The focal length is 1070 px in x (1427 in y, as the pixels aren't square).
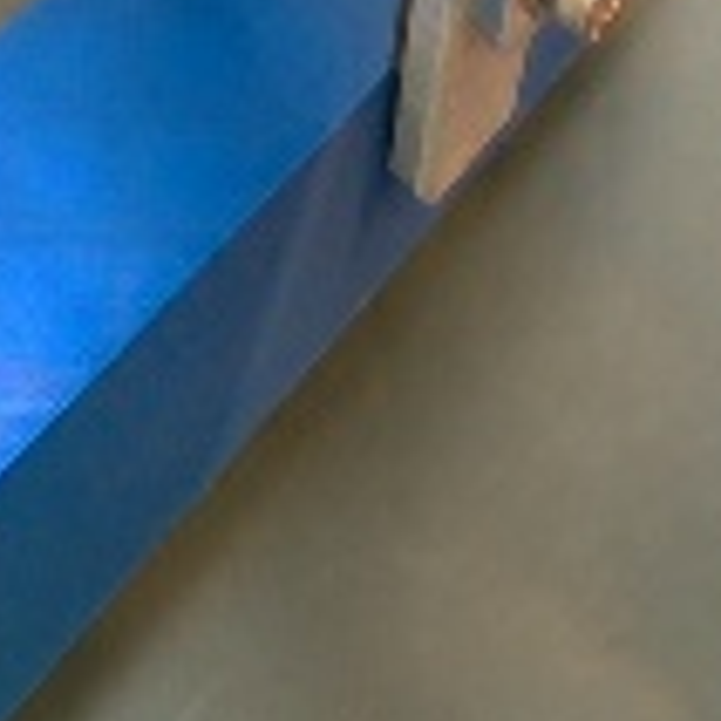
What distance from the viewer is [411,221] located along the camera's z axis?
0.18 meters

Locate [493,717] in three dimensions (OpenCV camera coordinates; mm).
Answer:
(18, 38, 158)

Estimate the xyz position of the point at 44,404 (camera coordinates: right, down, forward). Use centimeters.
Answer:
(-3.6, 0.4, 12.0)

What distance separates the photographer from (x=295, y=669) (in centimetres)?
15.7

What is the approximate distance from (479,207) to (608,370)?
32 mm

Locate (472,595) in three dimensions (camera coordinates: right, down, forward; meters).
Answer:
(0.016, 0.026, 0.165)

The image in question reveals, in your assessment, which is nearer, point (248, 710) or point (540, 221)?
point (248, 710)

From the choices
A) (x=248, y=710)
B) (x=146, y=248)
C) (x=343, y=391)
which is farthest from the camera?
(x=343, y=391)

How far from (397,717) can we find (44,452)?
6.2cm

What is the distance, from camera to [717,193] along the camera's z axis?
204 millimetres

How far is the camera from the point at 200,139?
0.14 metres

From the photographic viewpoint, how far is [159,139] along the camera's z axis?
139 mm

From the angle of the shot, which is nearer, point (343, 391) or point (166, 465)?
point (166, 465)

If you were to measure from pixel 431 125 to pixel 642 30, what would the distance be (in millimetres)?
92

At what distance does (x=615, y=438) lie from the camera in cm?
17.9

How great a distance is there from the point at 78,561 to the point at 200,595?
1.00 inches

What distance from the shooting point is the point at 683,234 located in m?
0.20

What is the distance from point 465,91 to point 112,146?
0.05m

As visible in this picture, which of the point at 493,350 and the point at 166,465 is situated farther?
the point at 493,350

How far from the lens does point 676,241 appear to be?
198 millimetres

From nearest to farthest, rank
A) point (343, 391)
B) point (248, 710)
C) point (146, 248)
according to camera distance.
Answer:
point (146, 248) < point (248, 710) < point (343, 391)

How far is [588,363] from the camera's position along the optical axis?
0.18 m

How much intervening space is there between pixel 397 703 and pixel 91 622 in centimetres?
4.5
